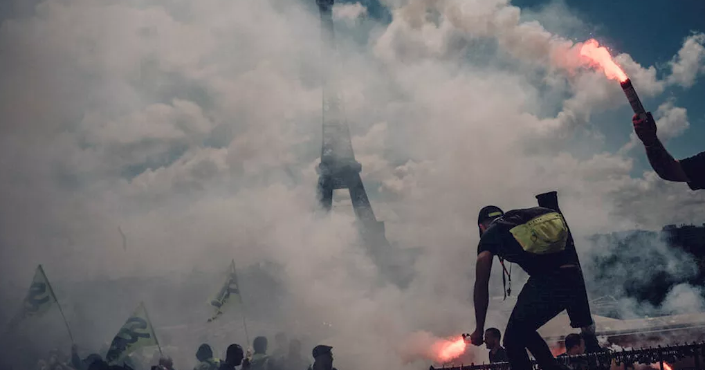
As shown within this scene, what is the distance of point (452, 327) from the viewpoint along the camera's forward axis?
1758cm

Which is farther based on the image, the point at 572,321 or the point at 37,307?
the point at 37,307

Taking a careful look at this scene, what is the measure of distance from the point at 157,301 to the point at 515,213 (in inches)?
986

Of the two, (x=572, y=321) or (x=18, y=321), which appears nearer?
(x=572, y=321)

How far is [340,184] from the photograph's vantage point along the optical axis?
1395 inches

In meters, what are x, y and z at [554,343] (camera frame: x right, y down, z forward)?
(5.20, 4.08, 10.77)

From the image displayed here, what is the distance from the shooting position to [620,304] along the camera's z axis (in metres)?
22.6

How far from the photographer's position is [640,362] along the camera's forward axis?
14.8 feet

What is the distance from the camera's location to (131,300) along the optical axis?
23925mm

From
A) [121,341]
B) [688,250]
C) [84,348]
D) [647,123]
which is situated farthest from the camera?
[688,250]

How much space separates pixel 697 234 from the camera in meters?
25.4

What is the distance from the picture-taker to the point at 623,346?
1092 cm

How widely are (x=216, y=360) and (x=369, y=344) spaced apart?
869 centimetres

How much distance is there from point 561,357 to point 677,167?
2.91 metres

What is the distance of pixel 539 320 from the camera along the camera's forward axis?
3212 mm

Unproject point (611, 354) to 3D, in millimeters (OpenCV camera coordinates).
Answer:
(2679, 1755, 4287)

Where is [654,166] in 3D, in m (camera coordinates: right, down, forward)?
(1.85, -0.11, 2.56)

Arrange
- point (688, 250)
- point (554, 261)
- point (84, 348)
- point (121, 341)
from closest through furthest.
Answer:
1. point (554, 261)
2. point (121, 341)
3. point (84, 348)
4. point (688, 250)

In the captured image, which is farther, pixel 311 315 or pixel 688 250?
pixel 688 250

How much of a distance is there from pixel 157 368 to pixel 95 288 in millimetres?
22007

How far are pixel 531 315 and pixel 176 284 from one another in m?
24.8

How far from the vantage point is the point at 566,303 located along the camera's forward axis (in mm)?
3230

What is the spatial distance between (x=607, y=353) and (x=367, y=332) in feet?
43.9
